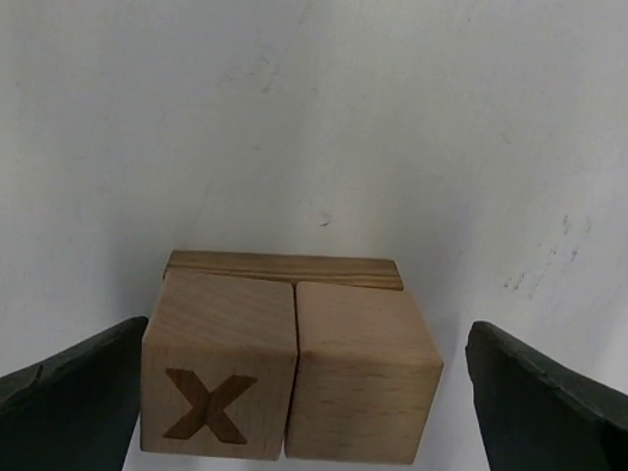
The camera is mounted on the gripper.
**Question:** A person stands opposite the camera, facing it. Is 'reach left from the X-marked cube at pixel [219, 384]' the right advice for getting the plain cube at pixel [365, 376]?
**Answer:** Yes.

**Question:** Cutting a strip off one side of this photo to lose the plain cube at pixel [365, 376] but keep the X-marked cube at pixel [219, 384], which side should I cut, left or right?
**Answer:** Right.

